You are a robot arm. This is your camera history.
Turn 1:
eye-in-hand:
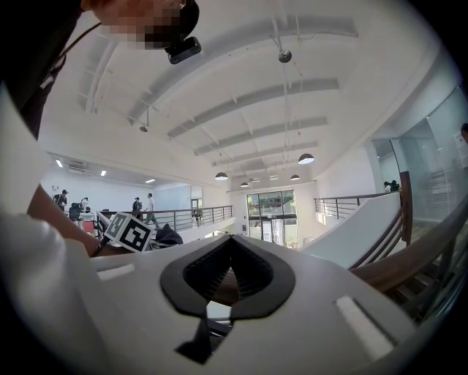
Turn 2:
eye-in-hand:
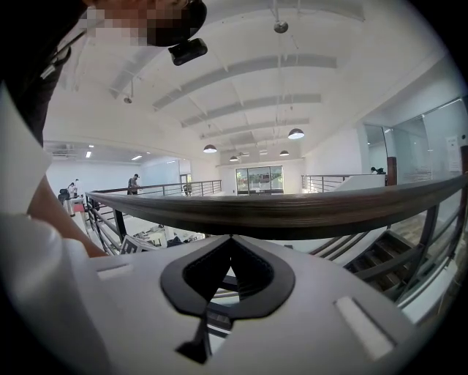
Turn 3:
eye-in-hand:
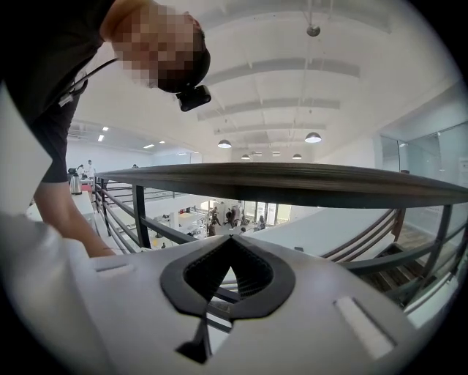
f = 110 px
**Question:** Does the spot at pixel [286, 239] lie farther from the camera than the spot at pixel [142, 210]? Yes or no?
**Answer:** yes

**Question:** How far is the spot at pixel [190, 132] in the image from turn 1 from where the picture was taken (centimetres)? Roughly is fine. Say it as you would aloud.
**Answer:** two hundred seventy-eight centimetres

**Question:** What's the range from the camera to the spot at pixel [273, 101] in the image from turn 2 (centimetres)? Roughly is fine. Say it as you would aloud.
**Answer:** two hundred thirty-five centimetres

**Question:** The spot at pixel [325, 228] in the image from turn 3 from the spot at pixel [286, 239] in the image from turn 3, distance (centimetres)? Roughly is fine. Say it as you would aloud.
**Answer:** forty-nine centimetres

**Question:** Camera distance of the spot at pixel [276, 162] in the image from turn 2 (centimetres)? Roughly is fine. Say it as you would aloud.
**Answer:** five hundred twenty centimetres

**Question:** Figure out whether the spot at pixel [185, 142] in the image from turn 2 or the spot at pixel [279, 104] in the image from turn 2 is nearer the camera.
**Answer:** the spot at pixel [279, 104] in the image from turn 2

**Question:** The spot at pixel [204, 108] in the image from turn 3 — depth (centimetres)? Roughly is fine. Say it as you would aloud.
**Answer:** two hundred eighty-nine centimetres

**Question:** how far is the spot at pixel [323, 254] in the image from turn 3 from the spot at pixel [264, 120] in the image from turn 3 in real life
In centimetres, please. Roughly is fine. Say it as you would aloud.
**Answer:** three hundred seventy-four centimetres

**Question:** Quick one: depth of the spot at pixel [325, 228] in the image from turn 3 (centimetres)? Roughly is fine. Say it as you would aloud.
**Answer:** one hundred two centimetres

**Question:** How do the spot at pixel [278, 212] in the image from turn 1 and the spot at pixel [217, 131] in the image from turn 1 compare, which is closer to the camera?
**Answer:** the spot at pixel [217, 131] in the image from turn 1

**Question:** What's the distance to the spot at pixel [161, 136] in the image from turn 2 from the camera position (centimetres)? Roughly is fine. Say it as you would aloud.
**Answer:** two hundred seventy centimetres

